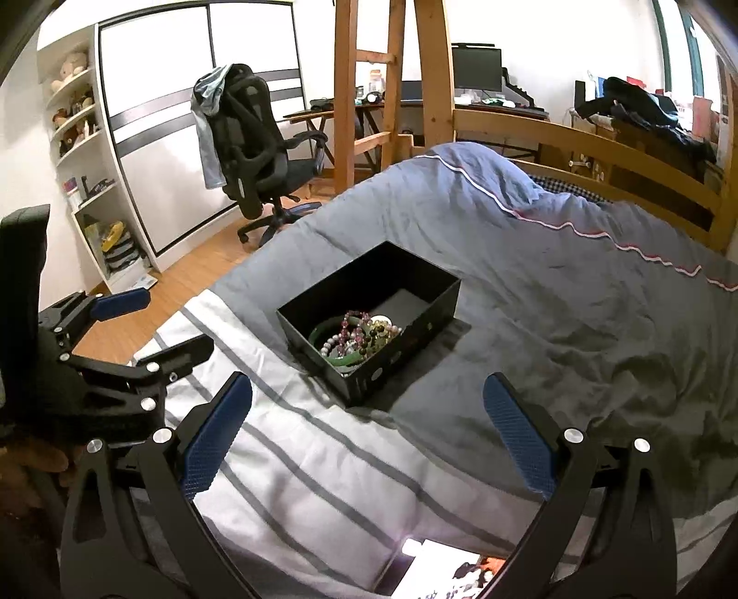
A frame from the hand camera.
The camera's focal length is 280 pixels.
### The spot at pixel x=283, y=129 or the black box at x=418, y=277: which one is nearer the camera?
the black box at x=418, y=277

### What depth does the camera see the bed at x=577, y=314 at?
30.2 cm

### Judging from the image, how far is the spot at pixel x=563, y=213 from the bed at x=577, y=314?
29.8 cm

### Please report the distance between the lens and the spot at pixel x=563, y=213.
47.9 cm

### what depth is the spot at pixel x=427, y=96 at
70.4 cm

